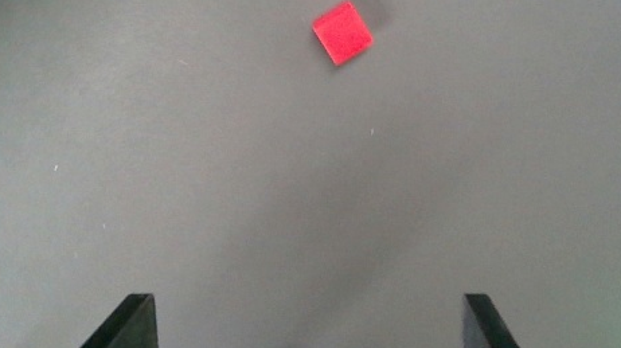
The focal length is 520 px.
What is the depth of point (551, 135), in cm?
48.3
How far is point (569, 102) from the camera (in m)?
0.474
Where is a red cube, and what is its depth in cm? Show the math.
Location: (343, 32)
Edges: (330, 11), (356, 54)
Apparent size = √((356 − 330)² + (54 − 11)²) = 50 px
Real size ≈ 4.2 cm
Depth = focal length × real size ÷ apparent size = 520 × 4.2 ÷ 50 = 43.7 cm
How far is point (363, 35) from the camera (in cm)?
43.7
